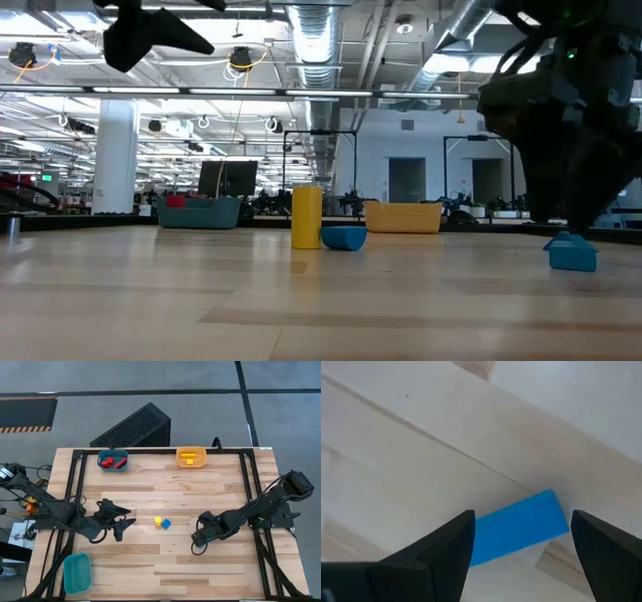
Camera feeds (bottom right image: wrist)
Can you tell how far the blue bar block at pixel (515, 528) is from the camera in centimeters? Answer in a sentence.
In camera coordinates, the blue bar block at pixel (515, 528) has a depth of 12.7 cm.
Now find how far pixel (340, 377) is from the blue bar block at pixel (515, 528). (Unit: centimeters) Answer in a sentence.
The Euclidean distance from the blue bar block at pixel (515, 528) to pixel (340, 377) measures 15.1 cm.
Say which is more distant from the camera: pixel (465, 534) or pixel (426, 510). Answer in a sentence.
Given pixel (465, 534) and pixel (426, 510), the farther one from the lens is pixel (426, 510).
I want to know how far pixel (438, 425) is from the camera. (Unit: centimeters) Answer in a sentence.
The estimated depth of pixel (438, 425) from the camera is 14.0 cm.
